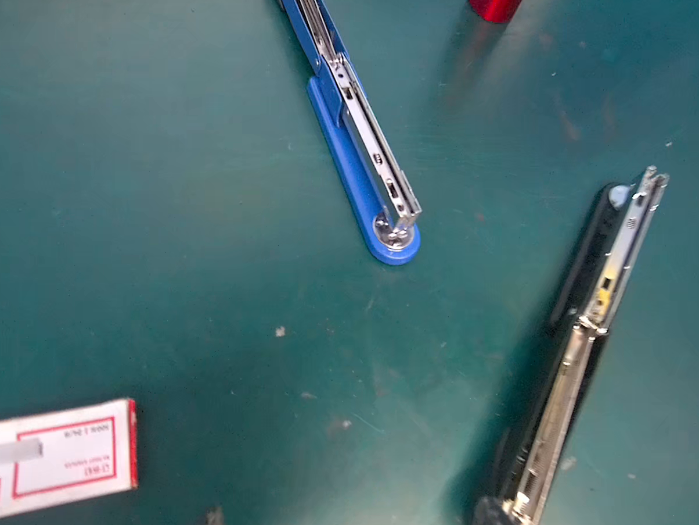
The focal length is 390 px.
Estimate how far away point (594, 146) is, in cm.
33.2
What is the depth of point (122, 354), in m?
0.21
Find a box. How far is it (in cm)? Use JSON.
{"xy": [49, 459], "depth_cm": 17.6}
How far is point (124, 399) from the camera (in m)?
0.19
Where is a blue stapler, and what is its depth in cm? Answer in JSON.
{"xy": [378, 190], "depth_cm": 24.3}
